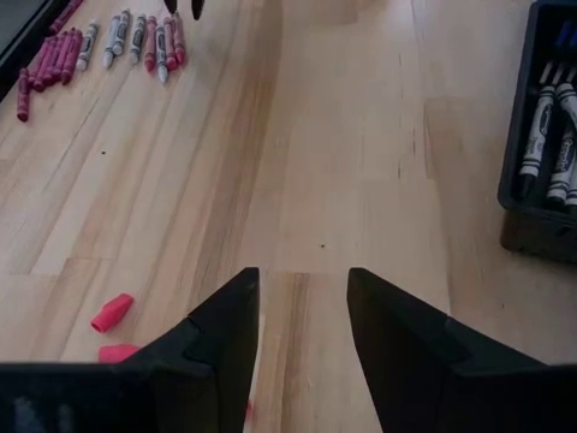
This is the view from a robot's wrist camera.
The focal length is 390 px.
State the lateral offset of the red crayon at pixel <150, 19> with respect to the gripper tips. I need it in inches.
Left by 5.6 inches
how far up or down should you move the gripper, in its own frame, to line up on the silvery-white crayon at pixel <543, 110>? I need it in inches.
Up by 1.5 inches
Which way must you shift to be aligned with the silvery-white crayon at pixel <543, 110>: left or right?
Right
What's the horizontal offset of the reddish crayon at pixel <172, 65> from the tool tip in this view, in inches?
Left by 4.1 inches
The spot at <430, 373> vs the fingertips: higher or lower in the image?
Lower
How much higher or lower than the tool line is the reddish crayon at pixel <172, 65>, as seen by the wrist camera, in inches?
Up by 2.6 inches
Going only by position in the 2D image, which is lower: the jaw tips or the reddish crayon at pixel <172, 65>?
The jaw tips
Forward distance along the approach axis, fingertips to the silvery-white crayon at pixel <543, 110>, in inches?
5.8 inches
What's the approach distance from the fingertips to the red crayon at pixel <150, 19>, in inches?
14.2 inches
